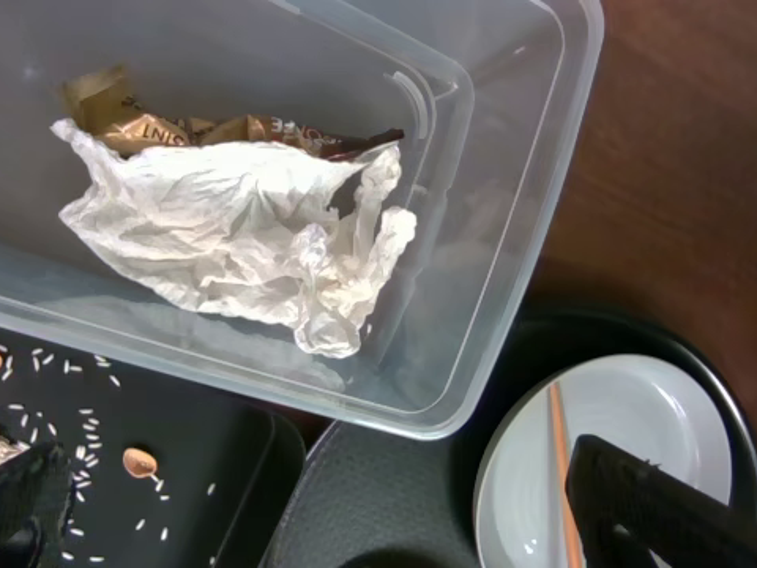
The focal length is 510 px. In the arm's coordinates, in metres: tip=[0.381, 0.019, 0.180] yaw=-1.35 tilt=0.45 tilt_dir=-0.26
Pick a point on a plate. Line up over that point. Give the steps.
Plate: pixel (636, 403)
Spot straight below the gripper: (249, 330)
Error right in the picture: about 0.256 m
Error up in the picture: about -0.057 m
Picture right, in the arm's axes = (cos(yaw), sin(yaw)) = (cos(-1.35), sin(-1.35)) = (0.219, -0.976)
Picture up, in the arm's axes = (-sin(yaw), cos(yaw)) = (0.976, 0.219)
Move = error right * picture right + error up * picture up = 0.256 * (0.219, -0.976) + (-0.057) * (0.976, 0.219) = (0.000, -0.262) m
Goal = tip + move = (0.381, 0.019) + (0.000, -0.262) = (0.381, -0.243) m
Distance to move = sqrt(0.000^2 + (-0.262)^2) = 0.262 m
Lined up before the move (within 0.02 m)? 0.262 >= 0.02, so no
